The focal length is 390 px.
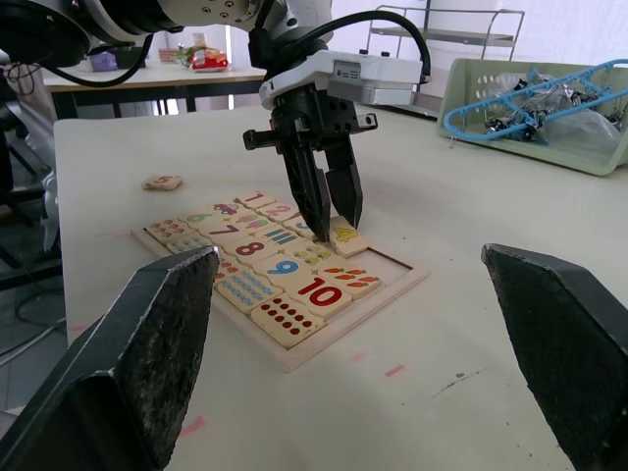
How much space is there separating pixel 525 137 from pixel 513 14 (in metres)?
0.35

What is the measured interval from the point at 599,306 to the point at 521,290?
20 millimetres

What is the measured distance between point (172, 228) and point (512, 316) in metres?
0.28

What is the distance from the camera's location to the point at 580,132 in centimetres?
52.0

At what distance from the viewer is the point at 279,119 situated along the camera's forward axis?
0.27 metres

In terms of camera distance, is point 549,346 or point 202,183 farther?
point 202,183

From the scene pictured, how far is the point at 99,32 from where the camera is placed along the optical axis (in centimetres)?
28.9

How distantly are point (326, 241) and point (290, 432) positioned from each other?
0.15m

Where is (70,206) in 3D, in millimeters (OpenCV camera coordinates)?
(-236, -25, 365)

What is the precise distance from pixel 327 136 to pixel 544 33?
68.6cm

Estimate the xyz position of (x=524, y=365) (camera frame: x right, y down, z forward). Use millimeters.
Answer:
(47, 30, 85)

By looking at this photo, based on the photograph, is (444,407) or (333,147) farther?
(333,147)

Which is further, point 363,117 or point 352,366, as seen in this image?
point 363,117

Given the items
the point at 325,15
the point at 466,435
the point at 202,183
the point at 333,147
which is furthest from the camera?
the point at 202,183

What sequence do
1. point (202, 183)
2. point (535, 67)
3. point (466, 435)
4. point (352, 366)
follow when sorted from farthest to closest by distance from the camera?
1. point (535, 67)
2. point (202, 183)
3. point (352, 366)
4. point (466, 435)

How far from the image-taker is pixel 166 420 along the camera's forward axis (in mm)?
69

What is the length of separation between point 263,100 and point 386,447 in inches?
9.12

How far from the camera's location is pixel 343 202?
318mm

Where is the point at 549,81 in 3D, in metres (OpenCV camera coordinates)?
(0.359, -0.230, 0.575)

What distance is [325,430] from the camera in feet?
0.53

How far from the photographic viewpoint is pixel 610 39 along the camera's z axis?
2.102 ft

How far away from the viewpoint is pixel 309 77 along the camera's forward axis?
0.785 ft

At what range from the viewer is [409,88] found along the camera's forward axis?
0.753 ft
